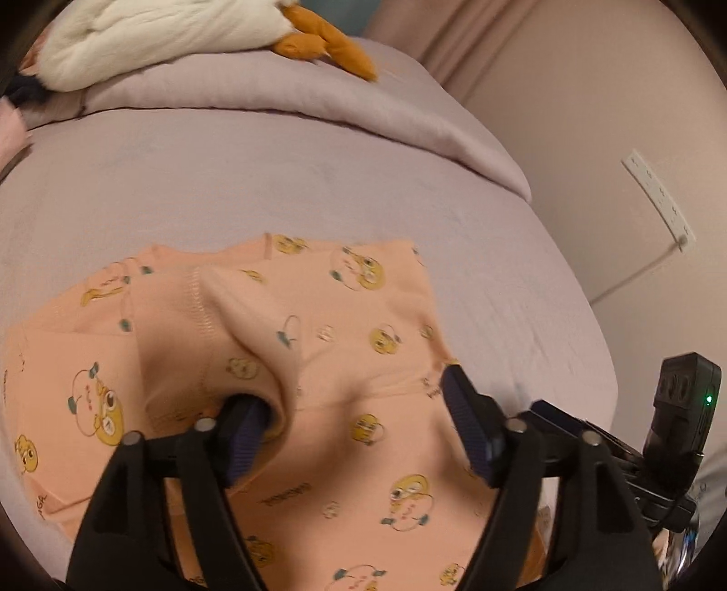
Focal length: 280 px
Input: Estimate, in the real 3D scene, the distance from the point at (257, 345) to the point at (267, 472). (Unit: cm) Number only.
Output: 9.7
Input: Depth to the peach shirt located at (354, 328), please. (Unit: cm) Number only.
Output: 22.4
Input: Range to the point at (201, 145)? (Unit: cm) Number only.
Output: 25.6
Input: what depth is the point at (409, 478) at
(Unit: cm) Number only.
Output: 17.1
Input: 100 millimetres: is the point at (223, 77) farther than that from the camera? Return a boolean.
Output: True
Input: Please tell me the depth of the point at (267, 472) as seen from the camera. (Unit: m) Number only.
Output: 0.139
